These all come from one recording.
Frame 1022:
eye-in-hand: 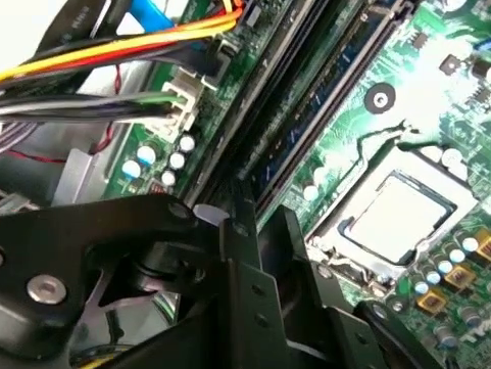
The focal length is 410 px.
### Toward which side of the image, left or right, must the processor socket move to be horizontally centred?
left

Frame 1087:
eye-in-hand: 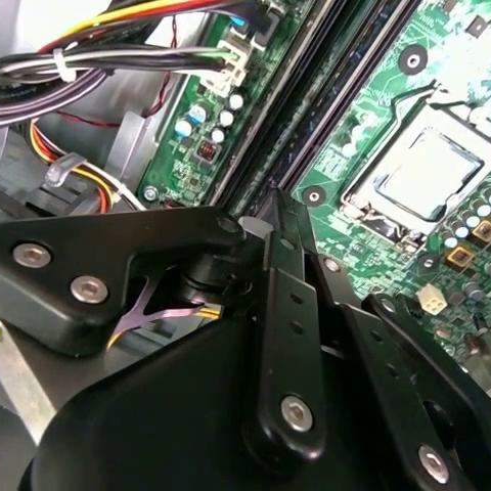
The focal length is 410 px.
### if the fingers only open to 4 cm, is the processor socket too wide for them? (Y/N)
Y

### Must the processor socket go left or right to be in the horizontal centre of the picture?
left

